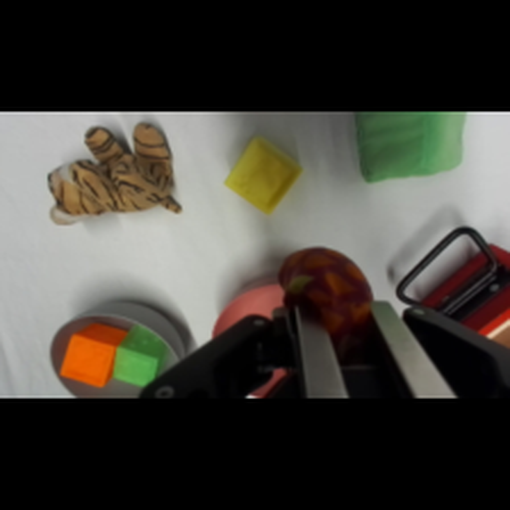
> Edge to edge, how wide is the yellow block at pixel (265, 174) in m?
0.052 meters
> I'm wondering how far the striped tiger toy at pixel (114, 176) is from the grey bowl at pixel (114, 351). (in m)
0.228 meters
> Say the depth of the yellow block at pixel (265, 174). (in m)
0.265 meters
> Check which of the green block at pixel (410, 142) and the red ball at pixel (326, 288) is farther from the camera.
the green block
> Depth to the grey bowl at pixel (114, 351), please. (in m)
0.351 meters
